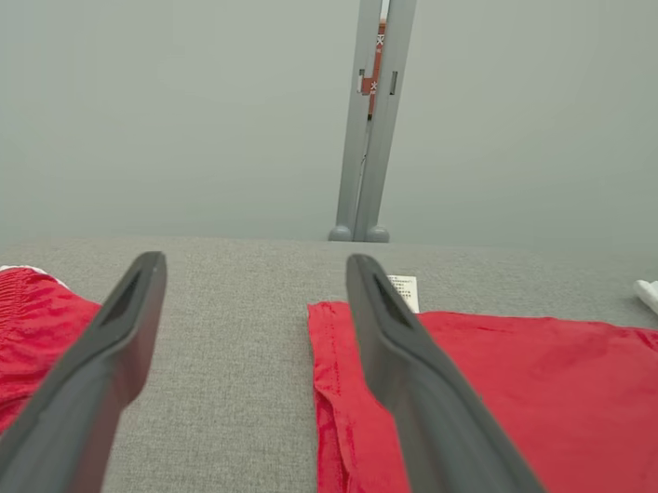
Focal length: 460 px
**Question:** Depth reading at the point at (51, 255)? In cm, please. Leave out the unit.
**Answer:** 40.4

**Question:** Note to self: check how much farther the point at (405, 79) is from the camera than the point at (229, 250). In cm, please. Leave out the unit.
**Answer:** 28.2

**Question:** What's the 3D distance the point at (329, 482) to the point at (89, 20)? In cm, please. Leave out the unit.
**Answer:** 67.0

**Question:** What's the z-distance of the point at (329, 482) from the camera? In cm, please. Leave out the unit.
**Answer:** 22.6

**Question:** closest to cam between the point at (251, 408) and the point at (181, 259)?
**Answer:** point at (251, 408)

**Question:** Find the depth of the point at (89, 20). In cm, please. Leave out the unit.
**Answer:** 59.6

